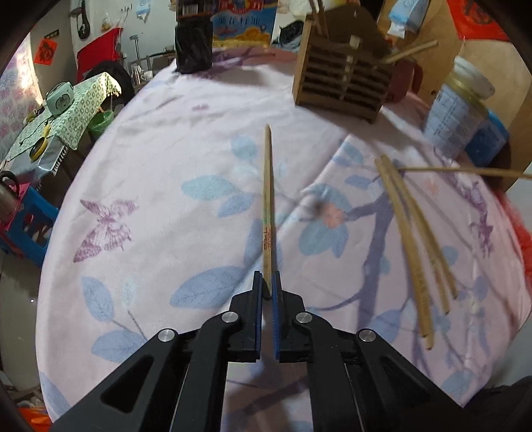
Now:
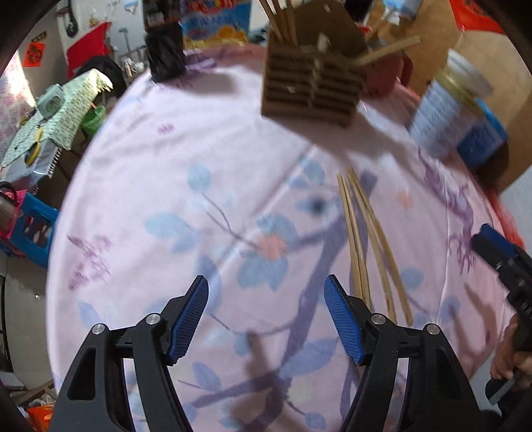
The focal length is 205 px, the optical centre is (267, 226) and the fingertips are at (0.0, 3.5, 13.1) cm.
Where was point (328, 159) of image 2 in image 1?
[363, 145]
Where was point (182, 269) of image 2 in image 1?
[233, 233]
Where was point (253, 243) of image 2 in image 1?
[311, 210]
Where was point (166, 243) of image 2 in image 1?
[211, 206]
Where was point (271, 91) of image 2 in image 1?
[307, 81]
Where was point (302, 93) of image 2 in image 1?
[335, 86]
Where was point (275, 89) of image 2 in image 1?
[312, 79]
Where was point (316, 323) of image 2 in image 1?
[381, 294]
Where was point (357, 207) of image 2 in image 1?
[397, 188]
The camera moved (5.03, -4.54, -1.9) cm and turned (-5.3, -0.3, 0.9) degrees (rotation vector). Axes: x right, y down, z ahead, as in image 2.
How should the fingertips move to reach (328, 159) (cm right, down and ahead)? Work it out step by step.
In image 1: (363, 145)
Lens distortion: too large to triangulate
Depth ≈ 24.6 cm
Right of the camera ≈ 7.9 cm
Down from the camera ≈ -8.6 cm
Offset = (right, down, depth) − fingertips = (7.9, -8.6, 24.6) − (0.0, 3.5, 13.1) = (7.9, -12.1, 11.5) cm
Is that point where the fingertips would close? no
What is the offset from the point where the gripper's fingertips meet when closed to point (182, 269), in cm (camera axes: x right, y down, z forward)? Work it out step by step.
In image 1: (233, 233)
Lens distortion: small
Corrected for the turn = (233, 233) rotated by (5.3, 0.3, -0.9) degrees = (234, 215)
Shift in y = 215 − 269 = -54 px
Pixels from centre = 215 − 226 = -11 px
Depth = (focal length × move down − pixels from centre × move ahead) ÷ shift = (205 × (-4.54) − (-11) × (-1.9)) ÷ (-54) = (-930.7 − 20.9) ÷ (-54) = -951.6 ÷ (-54) = 17.6 cm
Right of the camera ≈ -7.9 cm
Down from the camera ≈ 4.0 cm
Offset = (right, down, depth) − fingertips = (-7.9, 4.0, 17.6) − (0.0, 3.5, 13.1) = (-7.9, 0.5, 4.5) cm
Is that point where the fingertips would close? no
